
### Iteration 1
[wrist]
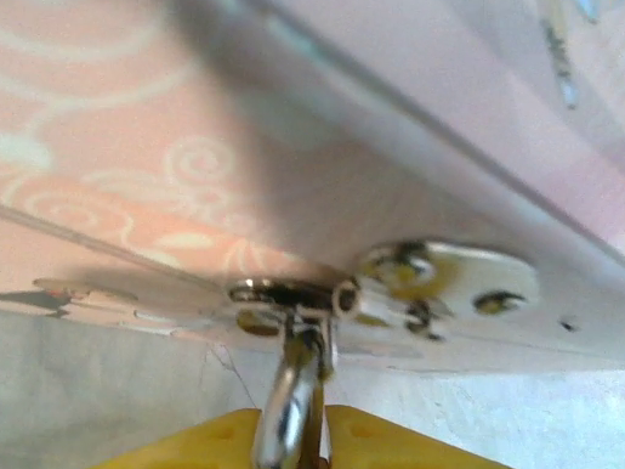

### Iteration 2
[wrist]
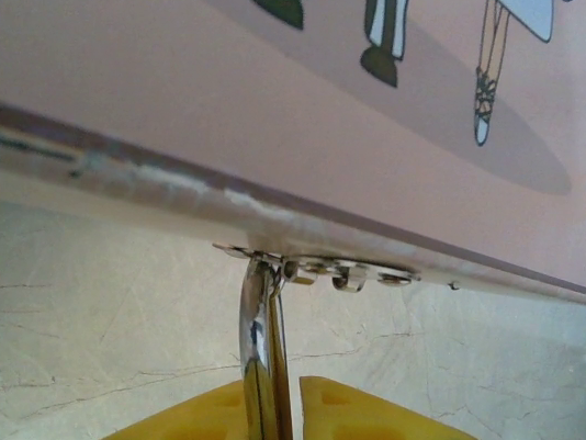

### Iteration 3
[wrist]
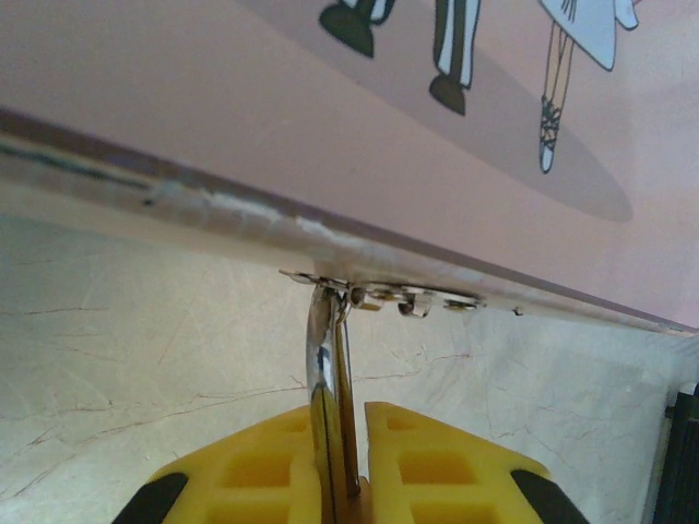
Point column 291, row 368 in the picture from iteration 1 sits 68 millimetres from the camera.
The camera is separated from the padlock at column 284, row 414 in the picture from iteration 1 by 64 millimetres.
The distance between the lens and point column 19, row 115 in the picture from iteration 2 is 31 millimetres.
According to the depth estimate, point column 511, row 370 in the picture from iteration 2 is 290 millimetres from the camera.
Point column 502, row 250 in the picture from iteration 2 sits 69 millimetres from the camera.
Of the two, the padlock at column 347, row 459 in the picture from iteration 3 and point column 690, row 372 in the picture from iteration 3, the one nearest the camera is the padlock at column 347, row 459 in the picture from iteration 3.
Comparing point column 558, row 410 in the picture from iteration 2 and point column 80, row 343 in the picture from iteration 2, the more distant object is point column 558, row 410 in the picture from iteration 2.
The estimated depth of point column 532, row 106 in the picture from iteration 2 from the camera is 74 millimetres.
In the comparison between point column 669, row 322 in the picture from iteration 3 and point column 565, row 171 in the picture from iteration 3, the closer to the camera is point column 565, row 171 in the picture from iteration 3.
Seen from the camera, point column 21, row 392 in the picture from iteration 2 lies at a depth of 105 millimetres.
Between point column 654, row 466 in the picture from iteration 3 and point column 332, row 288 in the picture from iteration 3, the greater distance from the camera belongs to point column 654, row 466 in the picture from iteration 3.
